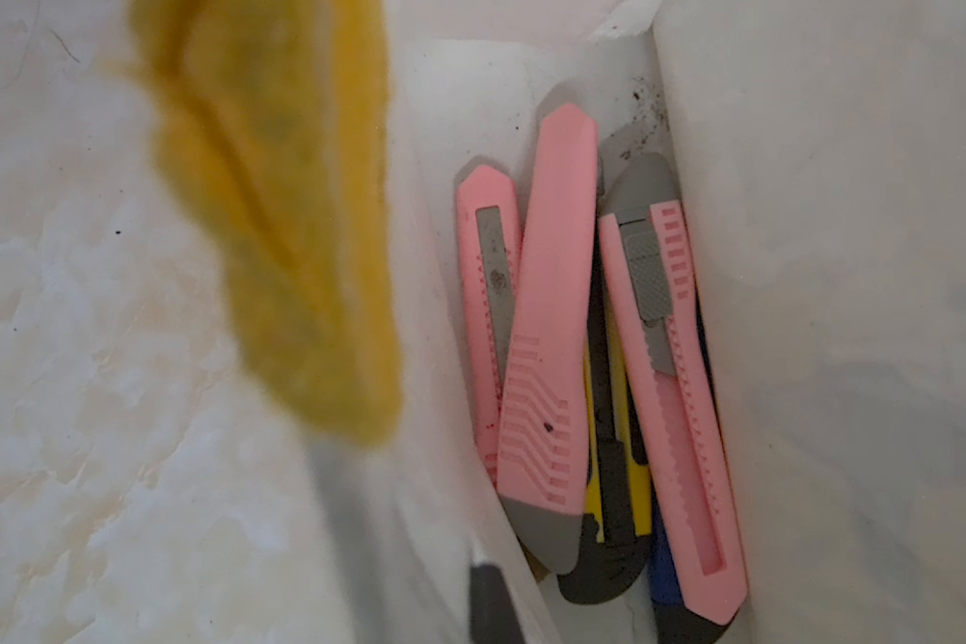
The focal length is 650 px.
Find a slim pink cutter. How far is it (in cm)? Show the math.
Location: (646, 254)
Endpoints: (634, 399), (708, 384)
Size in pixels = √((708 - 634)² + (399 - 384)²) = 76 px
Real size ≈ 2.7 cm
Distance = focal length × real size / size in pixels = 650 × 2.7 / 76 = 23.1 cm
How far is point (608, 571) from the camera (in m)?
0.24
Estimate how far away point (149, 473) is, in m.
0.27
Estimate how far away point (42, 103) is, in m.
0.29
